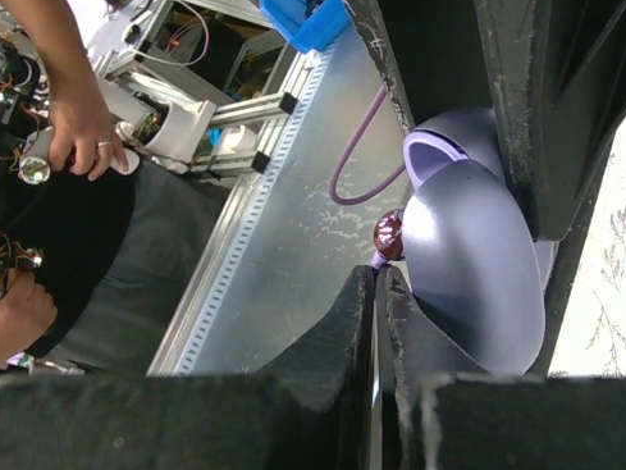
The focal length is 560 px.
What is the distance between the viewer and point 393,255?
139 millimetres

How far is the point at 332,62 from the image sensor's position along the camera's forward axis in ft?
2.811

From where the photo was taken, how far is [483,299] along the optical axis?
0.111 metres

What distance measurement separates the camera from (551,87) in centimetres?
10.5

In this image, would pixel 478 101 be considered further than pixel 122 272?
No

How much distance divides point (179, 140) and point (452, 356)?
1.029 metres

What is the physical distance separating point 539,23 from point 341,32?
83.3 cm

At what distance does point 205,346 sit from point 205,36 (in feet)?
6.938

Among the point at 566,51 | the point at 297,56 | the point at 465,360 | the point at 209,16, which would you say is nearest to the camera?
the point at 465,360

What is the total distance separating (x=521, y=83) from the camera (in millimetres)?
103

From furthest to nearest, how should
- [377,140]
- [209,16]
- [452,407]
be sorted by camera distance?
1. [209,16]
2. [377,140]
3. [452,407]

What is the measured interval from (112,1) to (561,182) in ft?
10.583

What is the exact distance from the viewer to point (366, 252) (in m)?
0.597

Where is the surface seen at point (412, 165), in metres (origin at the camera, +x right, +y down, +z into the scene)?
(0.025, -0.017, 0.136)

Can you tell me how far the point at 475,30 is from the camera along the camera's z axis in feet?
0.472

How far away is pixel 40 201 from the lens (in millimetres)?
899

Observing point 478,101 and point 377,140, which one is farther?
point 377,140

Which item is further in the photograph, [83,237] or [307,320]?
[83,237]

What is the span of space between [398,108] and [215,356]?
0.642 meters

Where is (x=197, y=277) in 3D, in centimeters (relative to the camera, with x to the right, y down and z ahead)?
(-17.1, 6.3, 87.0)

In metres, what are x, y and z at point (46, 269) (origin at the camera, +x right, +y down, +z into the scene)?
(-0.406, 0.052, 0.907)

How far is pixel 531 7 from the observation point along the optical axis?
0.299 feet

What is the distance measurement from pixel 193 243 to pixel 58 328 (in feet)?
0.820
